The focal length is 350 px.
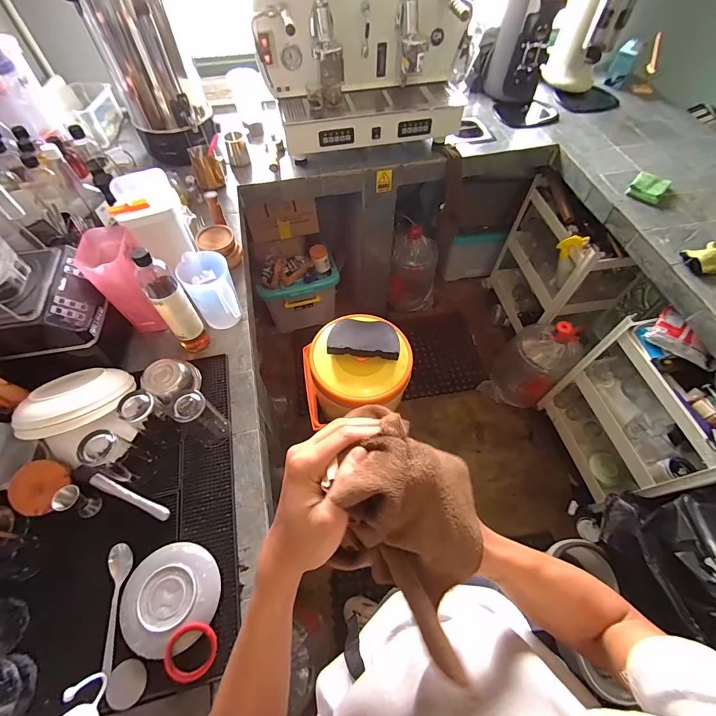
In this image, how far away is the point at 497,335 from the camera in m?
2.165

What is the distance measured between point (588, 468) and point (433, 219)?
4.214ft

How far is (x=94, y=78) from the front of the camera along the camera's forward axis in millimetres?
1463

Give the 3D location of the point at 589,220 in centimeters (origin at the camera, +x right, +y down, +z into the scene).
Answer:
(92.6, -55.0, 141.5)

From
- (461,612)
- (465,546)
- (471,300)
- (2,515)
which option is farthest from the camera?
(471,300)

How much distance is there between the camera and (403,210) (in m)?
1.801

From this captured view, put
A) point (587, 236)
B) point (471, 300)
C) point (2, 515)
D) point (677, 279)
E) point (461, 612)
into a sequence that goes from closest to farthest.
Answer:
1. point (461, 612)
2. point (2, 515)
3. point (677, 279)
4. point (587, 236)
5. point (471, 300)

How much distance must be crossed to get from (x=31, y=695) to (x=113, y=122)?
72.70 inches

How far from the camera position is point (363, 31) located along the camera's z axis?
1.142 m

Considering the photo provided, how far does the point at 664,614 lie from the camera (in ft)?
3.570

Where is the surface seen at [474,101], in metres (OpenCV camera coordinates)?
(0.549, -1.208, 1.668)

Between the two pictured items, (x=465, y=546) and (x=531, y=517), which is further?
(x=531, y=517)

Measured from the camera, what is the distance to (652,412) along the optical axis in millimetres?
1441

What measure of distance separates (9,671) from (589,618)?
806 millimetres

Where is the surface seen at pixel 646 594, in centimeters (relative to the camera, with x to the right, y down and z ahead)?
(92.5, 75.7, 113.6)

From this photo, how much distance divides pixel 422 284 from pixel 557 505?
1334mm

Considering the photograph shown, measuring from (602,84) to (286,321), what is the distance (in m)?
1.964

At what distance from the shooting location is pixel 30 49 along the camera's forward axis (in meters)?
1.359

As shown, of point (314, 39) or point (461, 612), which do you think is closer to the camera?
point (461, 612)

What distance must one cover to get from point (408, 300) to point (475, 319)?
0.453 m

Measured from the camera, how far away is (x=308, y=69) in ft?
3.969

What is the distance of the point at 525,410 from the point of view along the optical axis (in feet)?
6.141
